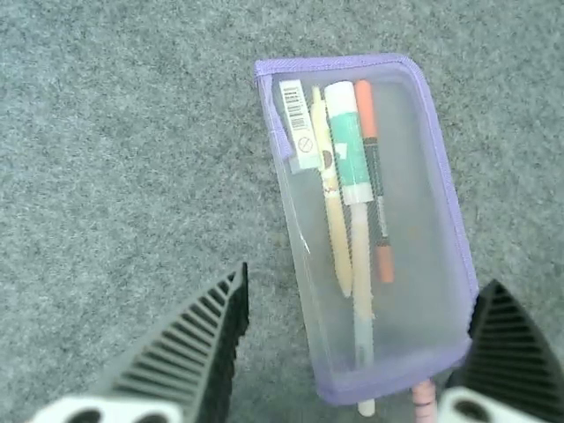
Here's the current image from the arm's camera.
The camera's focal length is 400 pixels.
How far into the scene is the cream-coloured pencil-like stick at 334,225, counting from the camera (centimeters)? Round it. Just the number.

27

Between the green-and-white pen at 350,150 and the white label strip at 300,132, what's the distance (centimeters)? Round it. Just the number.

4

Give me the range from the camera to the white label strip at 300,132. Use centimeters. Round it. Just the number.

27

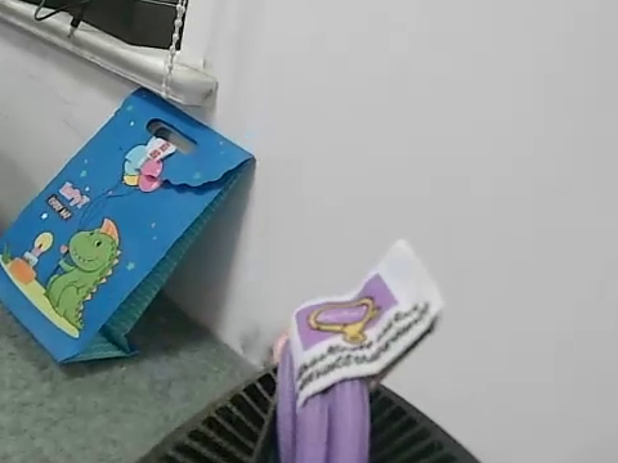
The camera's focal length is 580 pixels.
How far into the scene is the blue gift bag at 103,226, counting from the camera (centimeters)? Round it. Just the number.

60

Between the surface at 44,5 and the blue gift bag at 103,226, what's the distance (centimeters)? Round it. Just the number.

32

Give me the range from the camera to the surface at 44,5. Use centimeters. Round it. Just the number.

75

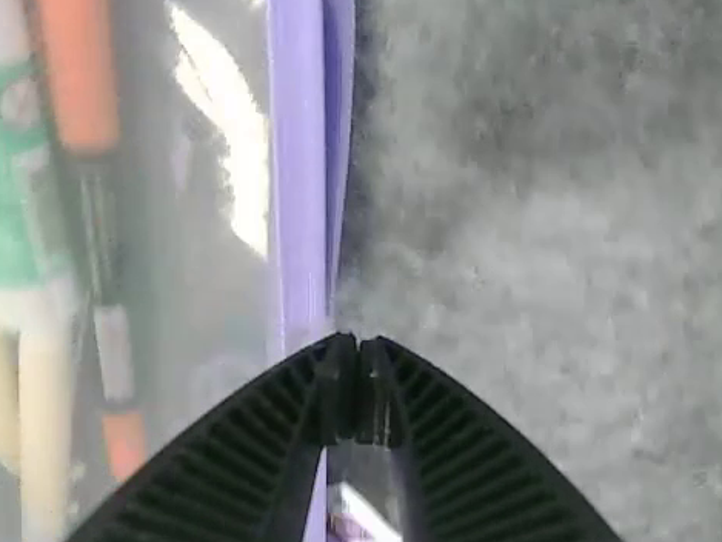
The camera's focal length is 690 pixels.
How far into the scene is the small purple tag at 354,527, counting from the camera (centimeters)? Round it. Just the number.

21

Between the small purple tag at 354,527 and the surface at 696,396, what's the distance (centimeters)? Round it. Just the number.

11

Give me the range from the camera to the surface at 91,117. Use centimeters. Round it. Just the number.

14

